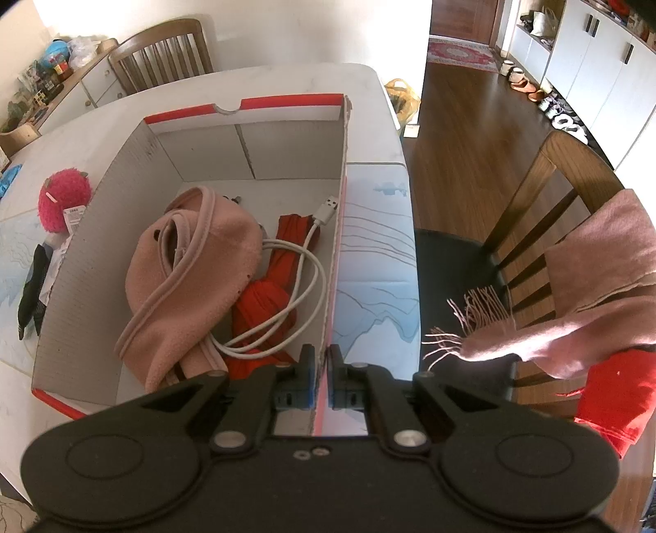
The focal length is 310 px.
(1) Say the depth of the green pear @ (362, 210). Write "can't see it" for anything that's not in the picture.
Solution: can't see it
(2) Is the spot at (178, 292) nearer the camera than the spot at (191, 149), or is it the reverse?
Solution: The spot at (178, 292)
(3) From the camera, how far is the crumpled red cloth @ (263, 304)? Write "can't see it" for anything that's not in the picture.
Solution: 21.9 centimetres
(4) Where in the image do you see a fringed pink scarf, and how far from the camera (in cm)? Write "can't see it" for anything that's not in the picture.
Solution: (574, 295), 34.3 centimetres
(5) Checking: how far is the spot at (164, 303) from the open cardboard box @ (103, 246)? Write "can't see it" for anything that's not in the picture.
Solution: 9.3 centimetres
